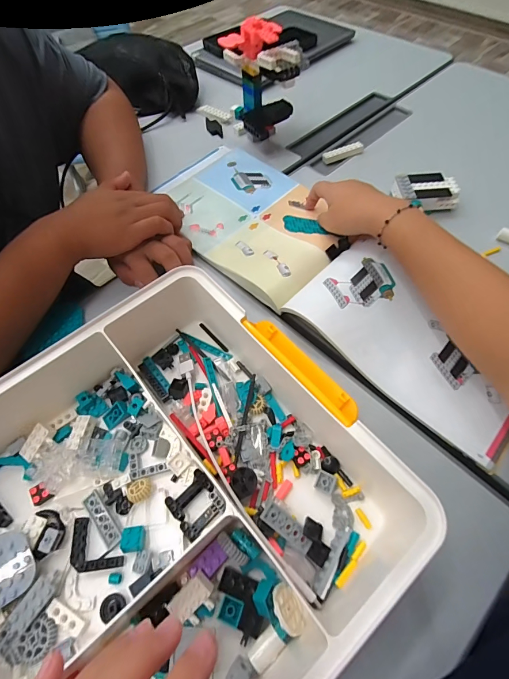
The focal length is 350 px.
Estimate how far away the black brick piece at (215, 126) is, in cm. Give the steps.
Endpoints: (205, 117), (222, 138)
Physical size ≈ 4.7 cm
Size in the image = √((222 − 205)² + (138 − 117)²) = 27 px
Depth = focal length × physical size / size in the image = 350 × 4.7 / 27 = 60.9 cm
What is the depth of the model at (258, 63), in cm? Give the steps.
Endpoints: (245, 19), (273, 134)
Physical size ≈ 17.8 cm
Size in the image = √((273 − 245)² + (134 − 19)²) = 118 px
Depth = focal length × physical size / size in the image = 350 × 17.8 / 118 = 52.8 cm
